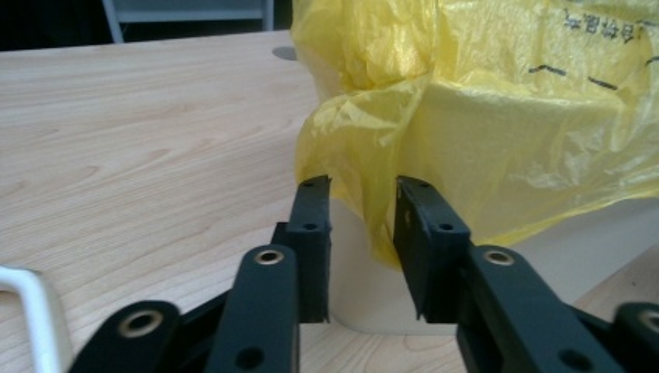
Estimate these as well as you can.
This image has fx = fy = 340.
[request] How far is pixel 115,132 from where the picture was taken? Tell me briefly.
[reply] Roughly 28.1cm from the viewpoint.
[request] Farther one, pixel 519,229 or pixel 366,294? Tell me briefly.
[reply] Pixel 366,294, I'd say.
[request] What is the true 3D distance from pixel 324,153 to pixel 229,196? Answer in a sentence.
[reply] The distance is about 16.5cm.
